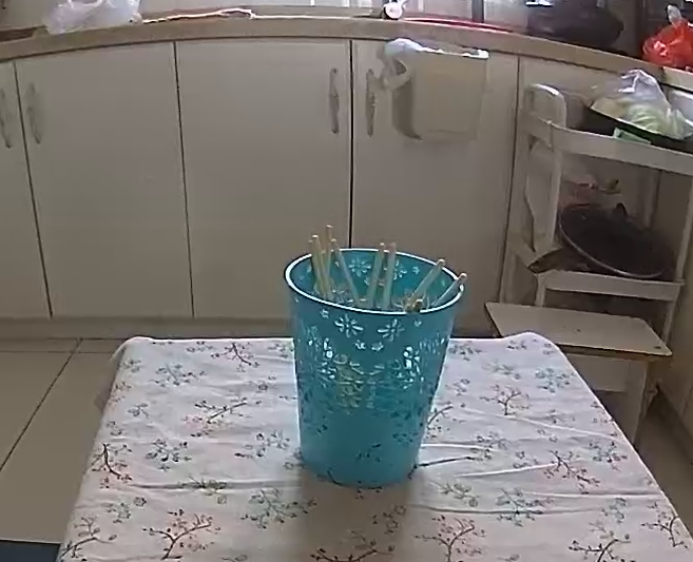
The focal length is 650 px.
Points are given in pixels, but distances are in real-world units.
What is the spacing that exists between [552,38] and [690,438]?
1.082m

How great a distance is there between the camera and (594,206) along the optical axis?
4.650ft

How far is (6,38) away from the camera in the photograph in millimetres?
1595

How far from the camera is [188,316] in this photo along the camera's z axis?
5.119 feet

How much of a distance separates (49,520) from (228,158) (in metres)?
0.852

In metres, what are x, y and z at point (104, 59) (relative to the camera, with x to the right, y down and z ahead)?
(-0.492, -0.507, 1.310)

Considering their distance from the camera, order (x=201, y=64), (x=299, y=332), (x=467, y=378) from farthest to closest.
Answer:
1. (x=201, y=64)
2. (x=467, y=378)
3. (x=299, y=332)

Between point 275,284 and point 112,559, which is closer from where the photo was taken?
point 112,559

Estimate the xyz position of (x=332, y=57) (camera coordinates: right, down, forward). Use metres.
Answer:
(-0.006, -0.481, 1.351)

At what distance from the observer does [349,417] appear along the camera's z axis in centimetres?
47.6

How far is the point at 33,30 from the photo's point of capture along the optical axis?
1.677m

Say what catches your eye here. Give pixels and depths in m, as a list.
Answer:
- small white cart [615, 285]: 1.302 m
- turquoise perforated holder [366, 371]: 0.457 m

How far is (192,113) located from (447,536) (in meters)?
1.143

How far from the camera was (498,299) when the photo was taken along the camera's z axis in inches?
62.32

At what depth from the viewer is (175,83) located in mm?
1345

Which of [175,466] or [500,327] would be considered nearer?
[175,466]

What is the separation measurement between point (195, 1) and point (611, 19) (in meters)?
1.174

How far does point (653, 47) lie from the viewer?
4.568 ft
